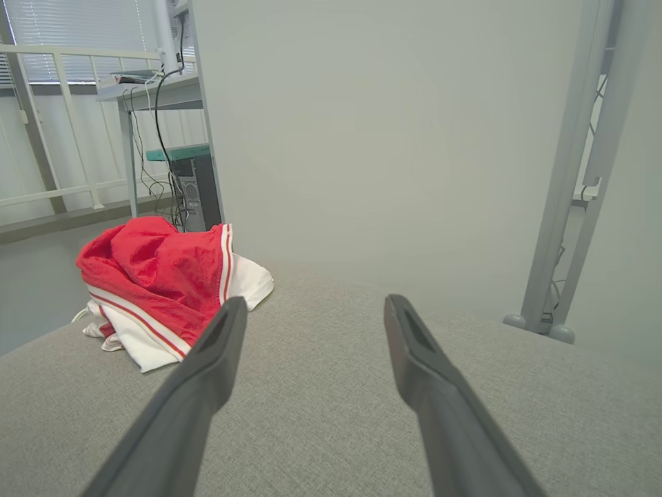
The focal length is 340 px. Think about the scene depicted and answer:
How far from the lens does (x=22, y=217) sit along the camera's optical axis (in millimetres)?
2488

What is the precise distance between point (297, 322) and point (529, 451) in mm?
250

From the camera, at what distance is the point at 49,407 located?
11.46 inches

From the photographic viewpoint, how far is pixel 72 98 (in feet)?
7.871

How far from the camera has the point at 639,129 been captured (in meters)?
0.478

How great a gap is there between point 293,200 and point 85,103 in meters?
2.525

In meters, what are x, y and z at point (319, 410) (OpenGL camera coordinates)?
(-0.009, -0.133, -0.279)

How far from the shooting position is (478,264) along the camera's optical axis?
673mm

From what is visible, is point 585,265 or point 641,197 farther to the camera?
point 585,265

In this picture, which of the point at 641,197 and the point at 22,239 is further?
the point at 22,239

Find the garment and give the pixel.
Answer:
[160, 283]

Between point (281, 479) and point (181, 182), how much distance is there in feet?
6.222

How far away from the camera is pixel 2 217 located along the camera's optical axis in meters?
2.405

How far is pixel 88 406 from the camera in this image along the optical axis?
29.1cm

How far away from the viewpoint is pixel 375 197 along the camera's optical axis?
77.8 centimetres

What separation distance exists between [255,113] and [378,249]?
20.26 inches

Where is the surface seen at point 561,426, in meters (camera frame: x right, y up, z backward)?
(0.177, -0.137, -0.267)

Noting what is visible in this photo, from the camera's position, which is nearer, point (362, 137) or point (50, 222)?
point (362, 137)
